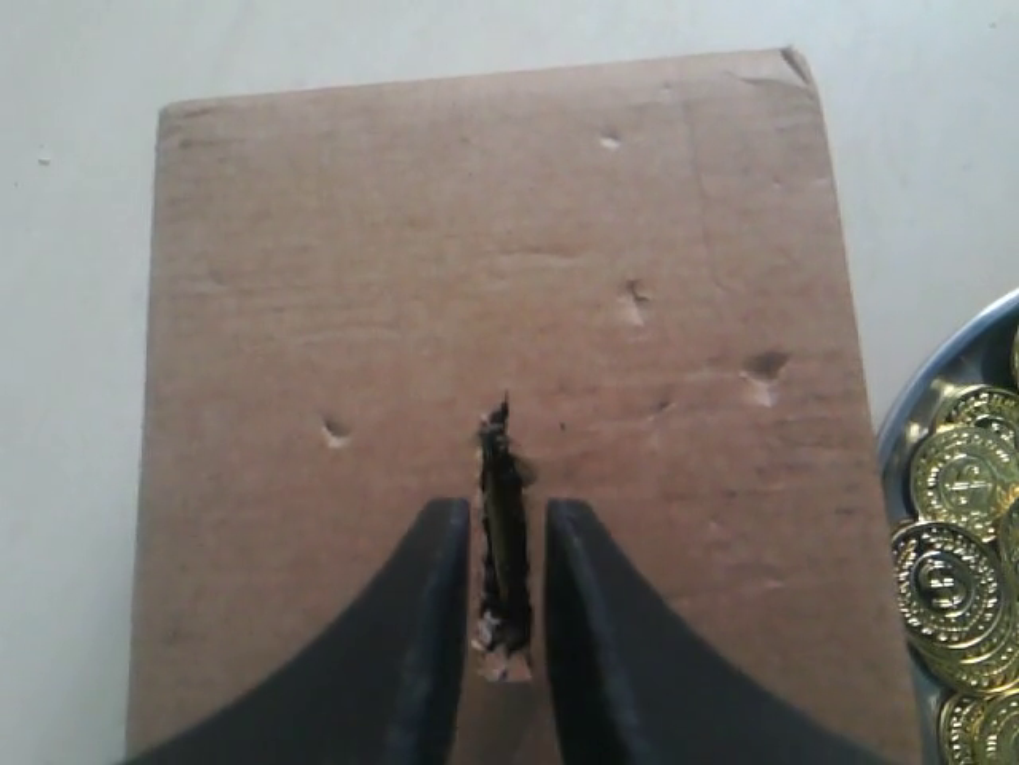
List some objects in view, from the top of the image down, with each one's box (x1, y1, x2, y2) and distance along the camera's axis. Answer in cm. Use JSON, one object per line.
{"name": "brown cardboard sheet", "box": [129, 51, 919, 762], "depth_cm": 15.0}
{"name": "round metal tray", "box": [877, 290, 1019, 763], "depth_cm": 23.3}
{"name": "gold coin", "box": [935, 386, 1019, 449], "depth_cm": 23.2}
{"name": "gold coin", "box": [911, 426, 1019, 542], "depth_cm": 22.9}
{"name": "gold coin", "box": [997, 502, 1019, 593], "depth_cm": 22.6}
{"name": "gold coin", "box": [892, 523, 1008, 655], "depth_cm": 22.3}
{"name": "gold coin", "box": [938, 695, 986, 765], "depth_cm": 21.8}

